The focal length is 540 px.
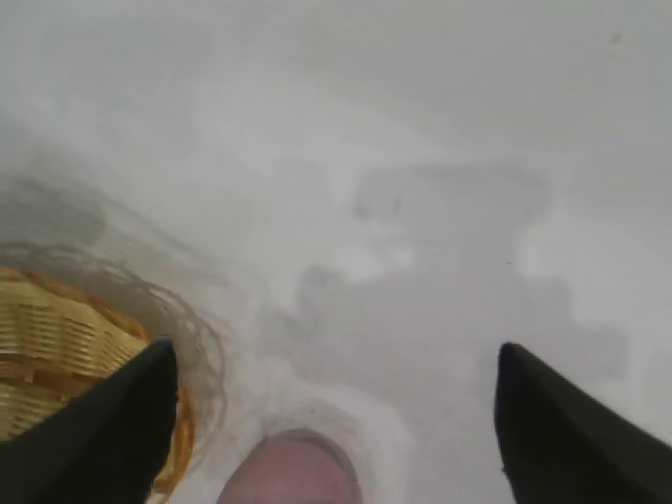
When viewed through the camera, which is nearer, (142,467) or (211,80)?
(142,467)

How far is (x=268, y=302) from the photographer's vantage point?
0.265m

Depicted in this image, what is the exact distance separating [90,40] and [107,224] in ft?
0.320

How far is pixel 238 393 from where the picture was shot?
266 millimetres

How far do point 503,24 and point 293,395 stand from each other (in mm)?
201

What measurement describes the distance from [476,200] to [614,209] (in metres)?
0.059

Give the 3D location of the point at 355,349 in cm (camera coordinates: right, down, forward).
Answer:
(0.8, 5.2, 25.7)

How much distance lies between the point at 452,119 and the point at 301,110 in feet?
0.238

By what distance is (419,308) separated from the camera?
0.253 m

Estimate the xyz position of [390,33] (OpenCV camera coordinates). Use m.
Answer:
(0.024, -0.100, 0.260)

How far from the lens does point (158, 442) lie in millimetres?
108

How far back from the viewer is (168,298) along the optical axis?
273 mm

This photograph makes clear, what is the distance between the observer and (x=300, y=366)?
261 millimetres

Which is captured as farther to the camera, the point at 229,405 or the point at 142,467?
the point at 229,405

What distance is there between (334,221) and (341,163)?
28 millimetres

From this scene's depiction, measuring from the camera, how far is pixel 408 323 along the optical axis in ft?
0.831

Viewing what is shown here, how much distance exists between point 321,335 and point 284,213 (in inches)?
2.45

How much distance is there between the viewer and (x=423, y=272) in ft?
0.830

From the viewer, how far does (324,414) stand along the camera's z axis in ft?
0.848

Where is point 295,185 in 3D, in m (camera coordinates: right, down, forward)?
(-0.021, -0.027, 0.265)
